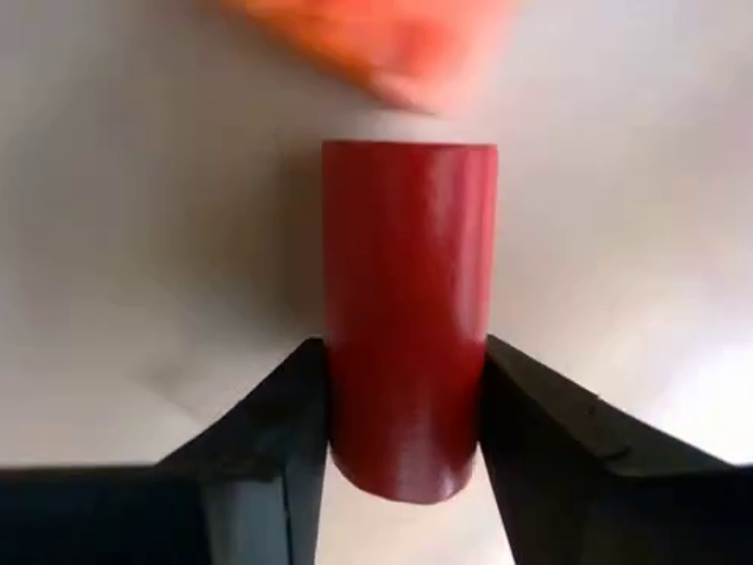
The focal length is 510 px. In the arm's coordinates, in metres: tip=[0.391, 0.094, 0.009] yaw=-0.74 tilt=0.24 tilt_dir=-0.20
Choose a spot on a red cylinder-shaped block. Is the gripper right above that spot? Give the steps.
Red cylinder-shaped block: pixel (407, 190)
Spot straight below the gripper: (395, 368)
Gap right in the picture ≈ -0.007 m (as if seen from straight overhead; perspective puts the point's pixel right of the landing spot)
Gap up in the picture ≈ 0.039 m
Picture right, in the arm's axes = (cos(yaw), sin(yaw)) = (cos(-0.74), sin(-0.74)) = (0.738, -0.674)
Picture up, in the arm's axes = (-sin(yaw), cos(yaw)) = (0.674, 0.738)
Move = gap right × picture right + gap up × picture up = -0.007 × (0.738, -0.674) + 0.039 × (0.674, 0.738) = (0.021, 0.034) m
Goal = tip + move = (0.391, 0.094) + (0.021, 0.034) = (0.412, 0.128) m
Length of the move = √(0.021² + 0.034²) = 0.040 m
Lined up (within 0.02 m)? 0.040 ≥ 0.02, so no
